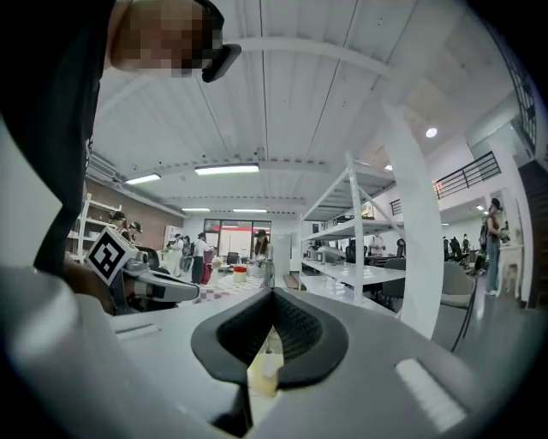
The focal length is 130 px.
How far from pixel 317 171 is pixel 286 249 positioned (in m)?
3.77

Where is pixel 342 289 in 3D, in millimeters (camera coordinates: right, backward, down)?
(1029, -1678, 1002)

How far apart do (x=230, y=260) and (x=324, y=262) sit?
13.051 feet

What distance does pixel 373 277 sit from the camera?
2.516ft

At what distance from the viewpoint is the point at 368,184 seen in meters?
1.09

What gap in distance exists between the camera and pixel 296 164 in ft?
7.79

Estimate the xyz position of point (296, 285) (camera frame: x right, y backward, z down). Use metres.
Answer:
(0.683, -3.675, 1.932)

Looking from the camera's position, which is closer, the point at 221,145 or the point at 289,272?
the point at 221,145

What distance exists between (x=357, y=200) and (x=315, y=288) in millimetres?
1560

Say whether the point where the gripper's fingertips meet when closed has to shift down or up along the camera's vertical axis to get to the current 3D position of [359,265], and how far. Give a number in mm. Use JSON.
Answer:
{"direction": "down", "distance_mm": 228}

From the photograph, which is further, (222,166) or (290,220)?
(290,220)

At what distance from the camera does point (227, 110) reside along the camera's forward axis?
4.298 feet

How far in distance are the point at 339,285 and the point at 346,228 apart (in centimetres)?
141.7

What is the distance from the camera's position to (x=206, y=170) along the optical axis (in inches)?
80.34

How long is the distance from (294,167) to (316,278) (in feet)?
7.33

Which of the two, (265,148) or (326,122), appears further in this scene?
(265,148)

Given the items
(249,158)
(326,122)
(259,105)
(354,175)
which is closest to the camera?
(354,175)

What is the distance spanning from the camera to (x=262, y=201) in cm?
428.1

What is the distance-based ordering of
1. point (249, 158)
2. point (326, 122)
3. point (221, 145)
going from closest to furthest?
point (326, 122) < point (221, 145) < point (249, 158)

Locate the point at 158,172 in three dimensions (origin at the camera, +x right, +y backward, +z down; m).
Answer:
(-2.773, -2.376, -1.196)

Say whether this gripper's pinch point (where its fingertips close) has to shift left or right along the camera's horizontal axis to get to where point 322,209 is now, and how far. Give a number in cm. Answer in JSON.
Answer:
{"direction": "right", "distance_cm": 76.4}

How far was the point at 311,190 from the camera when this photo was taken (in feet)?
12.09

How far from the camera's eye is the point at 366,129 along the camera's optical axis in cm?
116.7

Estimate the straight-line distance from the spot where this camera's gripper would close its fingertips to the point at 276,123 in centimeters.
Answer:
204.7

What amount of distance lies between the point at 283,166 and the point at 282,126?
32.30 inches

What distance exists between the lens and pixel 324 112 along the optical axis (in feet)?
4.31

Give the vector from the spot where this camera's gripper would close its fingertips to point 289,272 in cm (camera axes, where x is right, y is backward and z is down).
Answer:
(66.1, -509.1, 203.4)
